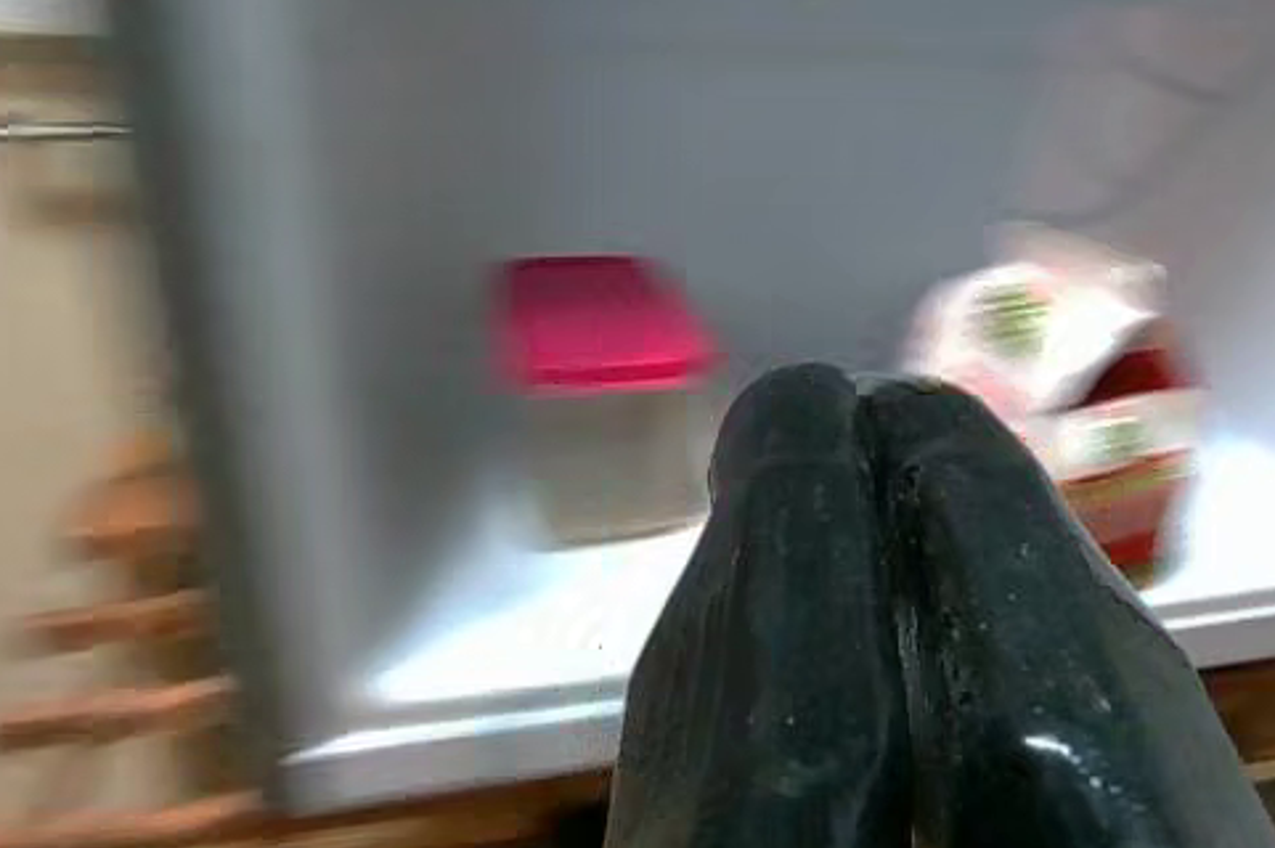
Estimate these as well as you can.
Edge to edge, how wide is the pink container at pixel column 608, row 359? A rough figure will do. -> Probably around 5cm.
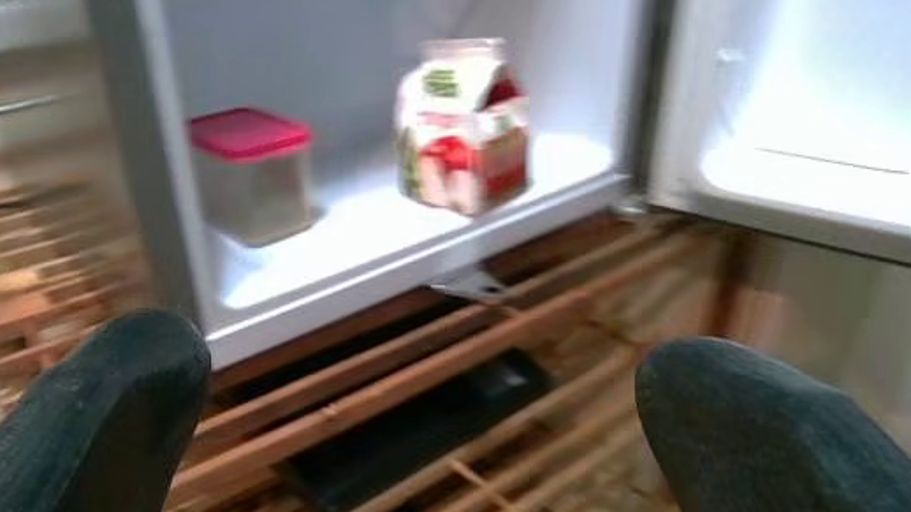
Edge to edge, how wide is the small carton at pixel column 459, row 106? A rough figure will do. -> Probably around 9cm.
